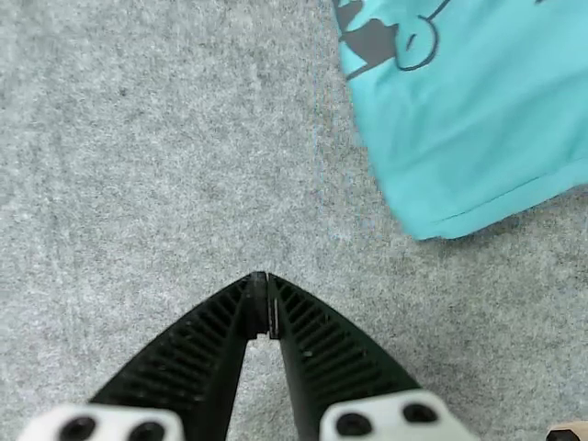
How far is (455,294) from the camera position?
0.791 feet

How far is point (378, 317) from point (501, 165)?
0.104 m

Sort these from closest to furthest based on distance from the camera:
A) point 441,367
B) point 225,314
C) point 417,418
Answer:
point 417,418
point 225,314
point 441,367

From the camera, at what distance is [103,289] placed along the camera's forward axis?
23.6cm

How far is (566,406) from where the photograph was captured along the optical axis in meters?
0.250

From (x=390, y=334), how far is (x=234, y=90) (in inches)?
6.44

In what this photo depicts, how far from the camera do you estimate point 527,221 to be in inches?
9.31

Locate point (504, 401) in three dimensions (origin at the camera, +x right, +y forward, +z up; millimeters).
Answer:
(132, 249, -110)

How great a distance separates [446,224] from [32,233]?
22.1cm

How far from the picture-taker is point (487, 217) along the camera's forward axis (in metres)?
0.204

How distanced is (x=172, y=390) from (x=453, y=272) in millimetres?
195

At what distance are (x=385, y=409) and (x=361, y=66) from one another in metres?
0.173

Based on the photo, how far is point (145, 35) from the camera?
22.0cm

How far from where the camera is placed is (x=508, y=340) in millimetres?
245

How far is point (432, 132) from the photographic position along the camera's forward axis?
205mm

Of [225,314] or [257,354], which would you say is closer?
[225,314]

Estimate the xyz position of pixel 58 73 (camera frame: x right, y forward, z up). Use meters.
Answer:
(-0.118, 0.221, 0.075)

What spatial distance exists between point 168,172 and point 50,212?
68 mm

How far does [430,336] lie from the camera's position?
9.60 inches

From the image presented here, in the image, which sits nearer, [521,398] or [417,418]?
[417,418]

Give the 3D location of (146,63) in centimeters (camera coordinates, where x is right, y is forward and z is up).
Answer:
(-7.2, 22.2, 8.1)

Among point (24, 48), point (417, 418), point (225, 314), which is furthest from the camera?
point (24, 48)

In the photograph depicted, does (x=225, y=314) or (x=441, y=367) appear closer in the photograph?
(x=225, y=314)
